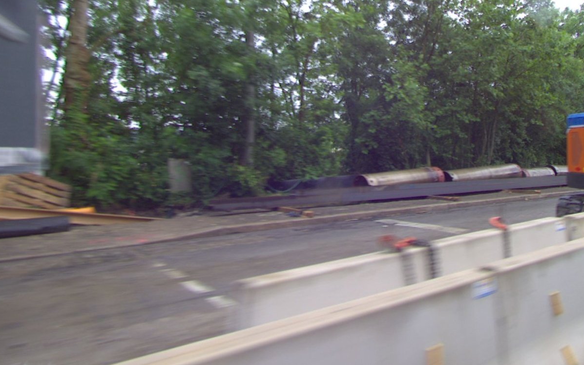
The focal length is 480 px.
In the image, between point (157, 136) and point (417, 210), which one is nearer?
point (417, 210)

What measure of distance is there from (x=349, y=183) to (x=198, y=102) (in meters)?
5.33

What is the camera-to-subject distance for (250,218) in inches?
366

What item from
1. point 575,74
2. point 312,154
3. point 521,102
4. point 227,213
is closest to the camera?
point 227,213

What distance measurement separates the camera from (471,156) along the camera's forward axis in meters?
19.3

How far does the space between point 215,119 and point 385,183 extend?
4681mm

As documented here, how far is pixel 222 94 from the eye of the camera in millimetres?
12038

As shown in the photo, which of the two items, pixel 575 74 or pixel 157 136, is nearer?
pixel 157 136

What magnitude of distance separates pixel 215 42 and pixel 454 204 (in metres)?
7.16

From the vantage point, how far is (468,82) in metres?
20.0

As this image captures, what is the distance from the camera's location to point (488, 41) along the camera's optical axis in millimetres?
15571

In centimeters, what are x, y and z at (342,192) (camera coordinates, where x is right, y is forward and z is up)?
(126, 1191, -23)

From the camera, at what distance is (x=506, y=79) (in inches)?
732

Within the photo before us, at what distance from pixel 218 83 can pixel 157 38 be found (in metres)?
1.79

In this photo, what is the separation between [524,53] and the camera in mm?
16788

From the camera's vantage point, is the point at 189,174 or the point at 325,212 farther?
the point at 189,174

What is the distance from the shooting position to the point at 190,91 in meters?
13.1

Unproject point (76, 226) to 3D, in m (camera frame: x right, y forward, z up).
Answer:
(-3.70, 8.92, -0.71)

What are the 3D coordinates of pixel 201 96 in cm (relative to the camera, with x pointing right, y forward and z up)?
(-228, 1256, 211)

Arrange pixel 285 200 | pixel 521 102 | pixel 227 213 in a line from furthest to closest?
pixel 521 102
pixel 285 200
pixel 227 213

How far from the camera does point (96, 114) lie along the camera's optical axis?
1298 centimetres

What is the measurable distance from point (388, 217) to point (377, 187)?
87.3 inches

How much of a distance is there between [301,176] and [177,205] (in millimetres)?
3949
